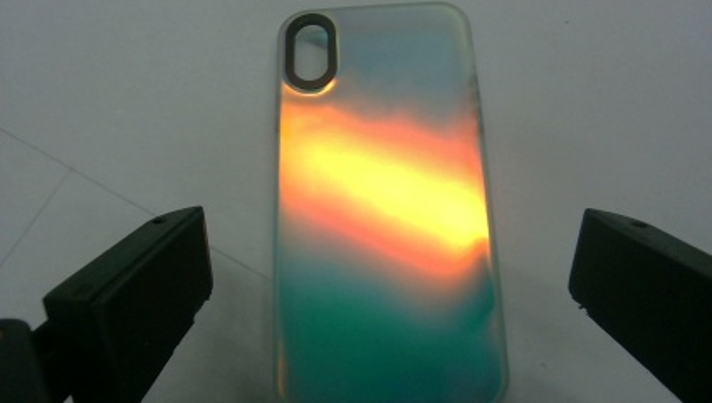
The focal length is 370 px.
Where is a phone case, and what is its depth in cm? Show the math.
Pixel: (387, 209)
Edges: (277, 202), (486, 202)
Apparent size = 486 − 277 = 209 px
True size ≈ 7.7 cm
Depth = focal length × true size / apparent size = 370 × 7.7 / 209 = 13.6 cm
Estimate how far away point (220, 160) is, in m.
0.140
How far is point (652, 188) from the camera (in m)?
0.136
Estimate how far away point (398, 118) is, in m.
0.142
